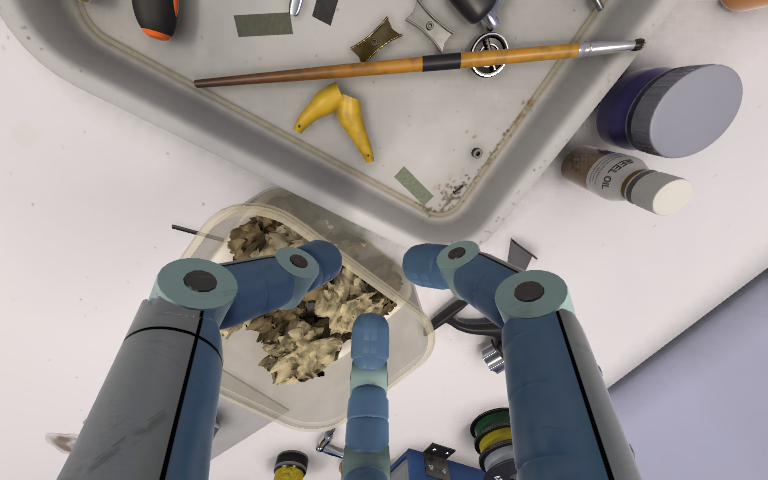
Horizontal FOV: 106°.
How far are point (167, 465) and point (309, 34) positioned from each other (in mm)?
227

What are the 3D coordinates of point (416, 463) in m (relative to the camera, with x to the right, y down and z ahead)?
(0.045, 0.309, 0.406)

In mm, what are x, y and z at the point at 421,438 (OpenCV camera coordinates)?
(52, 278, 410)

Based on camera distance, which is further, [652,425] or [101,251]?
[652,425]

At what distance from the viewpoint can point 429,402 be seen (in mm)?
375

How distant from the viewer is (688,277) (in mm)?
295

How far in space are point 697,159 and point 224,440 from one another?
0.601m

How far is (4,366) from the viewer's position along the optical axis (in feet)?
1.076

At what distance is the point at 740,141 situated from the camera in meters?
0.235

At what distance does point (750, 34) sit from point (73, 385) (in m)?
0.707

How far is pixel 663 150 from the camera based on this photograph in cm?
18.6

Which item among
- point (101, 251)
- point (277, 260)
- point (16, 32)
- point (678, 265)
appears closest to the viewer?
point (277, 260)

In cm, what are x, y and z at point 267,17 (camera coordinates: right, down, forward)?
(-7.5, -14.3, 18.9)

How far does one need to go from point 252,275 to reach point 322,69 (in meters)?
0.163

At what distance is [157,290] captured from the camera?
0.065m

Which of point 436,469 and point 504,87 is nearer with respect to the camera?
point 504,87

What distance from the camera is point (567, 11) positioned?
0.191 meters

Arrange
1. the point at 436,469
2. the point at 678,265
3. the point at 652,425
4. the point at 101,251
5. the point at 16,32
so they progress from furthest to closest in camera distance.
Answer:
the point at 436,469, the point at 652,425, the point at 678,265, the point at 101,251, the point at 16,32

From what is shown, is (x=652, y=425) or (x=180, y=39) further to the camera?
(x=652, y=425)

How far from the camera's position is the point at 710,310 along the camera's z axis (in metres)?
0.316

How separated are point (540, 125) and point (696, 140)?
0.089 meters

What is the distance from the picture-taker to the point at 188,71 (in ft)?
0.661

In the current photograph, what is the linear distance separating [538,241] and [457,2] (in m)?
0.200
